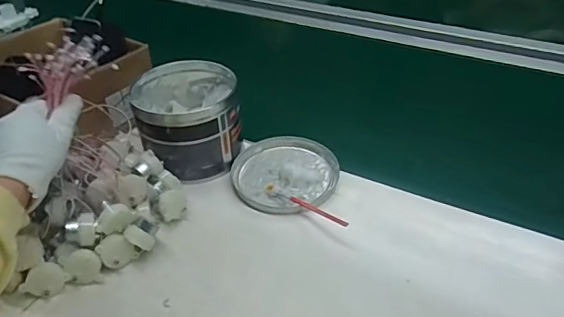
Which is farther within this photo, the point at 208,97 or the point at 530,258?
the point at 208,97

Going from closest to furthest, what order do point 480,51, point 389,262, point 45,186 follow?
point 45,186 → point 389,262 → point 480,51

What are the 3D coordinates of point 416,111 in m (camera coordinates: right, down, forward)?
(0.286, -0.100, 0.954)

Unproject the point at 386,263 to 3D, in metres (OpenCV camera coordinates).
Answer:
(0.104, 0.104, 0.446)

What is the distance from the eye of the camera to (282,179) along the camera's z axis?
54.6 cm

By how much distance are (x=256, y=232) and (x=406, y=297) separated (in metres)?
0.17

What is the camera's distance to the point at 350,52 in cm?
94.6

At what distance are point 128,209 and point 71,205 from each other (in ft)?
0.18

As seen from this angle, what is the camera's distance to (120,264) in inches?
17.62

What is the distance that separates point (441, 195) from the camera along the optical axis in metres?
0.98

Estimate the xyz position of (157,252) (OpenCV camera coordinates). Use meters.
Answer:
(-0.129, 0.097, 0.464)

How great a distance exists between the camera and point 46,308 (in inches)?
16.38

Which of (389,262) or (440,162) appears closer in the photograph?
(389,262)

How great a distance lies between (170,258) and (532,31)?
3.784ft

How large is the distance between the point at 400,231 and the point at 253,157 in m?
0.21

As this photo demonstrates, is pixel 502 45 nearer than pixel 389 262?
No

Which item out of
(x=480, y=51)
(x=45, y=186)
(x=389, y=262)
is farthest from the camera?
(x=480, y=51)

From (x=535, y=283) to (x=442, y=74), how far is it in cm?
58.5

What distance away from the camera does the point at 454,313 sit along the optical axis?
15.79 inches

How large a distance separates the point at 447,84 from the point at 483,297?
1.976 ft

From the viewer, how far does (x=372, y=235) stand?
18.64 inches

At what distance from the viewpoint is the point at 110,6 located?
1.23 metres

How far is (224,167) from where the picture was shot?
1.818 feet
